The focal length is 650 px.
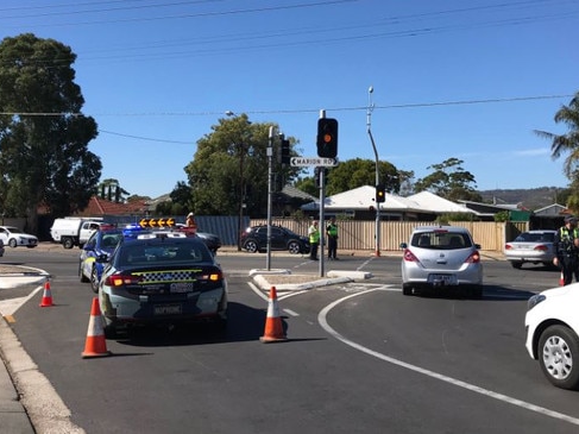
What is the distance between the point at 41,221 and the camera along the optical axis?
54217 millimetres

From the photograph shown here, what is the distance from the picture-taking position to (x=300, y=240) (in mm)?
33038

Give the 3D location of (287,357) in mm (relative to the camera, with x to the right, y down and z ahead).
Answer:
(-30, 1733, 8023)

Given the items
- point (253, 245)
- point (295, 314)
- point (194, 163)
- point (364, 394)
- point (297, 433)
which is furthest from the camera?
point (194, 163)

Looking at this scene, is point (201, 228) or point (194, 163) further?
point (194, 163)

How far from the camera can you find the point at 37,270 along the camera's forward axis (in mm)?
21658

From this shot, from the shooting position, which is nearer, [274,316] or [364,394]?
[364,394]

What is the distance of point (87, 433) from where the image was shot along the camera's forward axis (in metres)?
5.31

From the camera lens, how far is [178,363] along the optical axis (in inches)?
306

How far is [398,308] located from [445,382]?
5.72 metres

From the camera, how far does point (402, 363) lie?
7.70 metres

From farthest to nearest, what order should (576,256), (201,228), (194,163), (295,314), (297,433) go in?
(194,163), (201,228), (576,256), (295,314), (297,433)

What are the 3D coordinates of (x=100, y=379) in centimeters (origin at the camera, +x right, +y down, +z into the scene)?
(-206, 178, 707)

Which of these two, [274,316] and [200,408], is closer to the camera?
[200,408]

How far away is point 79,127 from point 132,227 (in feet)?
135

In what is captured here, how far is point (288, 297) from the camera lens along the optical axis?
14078 millimetres

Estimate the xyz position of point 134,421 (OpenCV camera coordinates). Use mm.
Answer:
(-1331, 1761, 5582)

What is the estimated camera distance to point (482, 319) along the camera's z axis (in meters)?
11.2

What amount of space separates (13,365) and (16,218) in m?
49.7

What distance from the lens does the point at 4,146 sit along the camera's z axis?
50018 mm

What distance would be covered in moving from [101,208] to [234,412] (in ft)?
238

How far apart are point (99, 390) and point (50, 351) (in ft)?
7.89

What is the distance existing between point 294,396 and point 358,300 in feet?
24.7
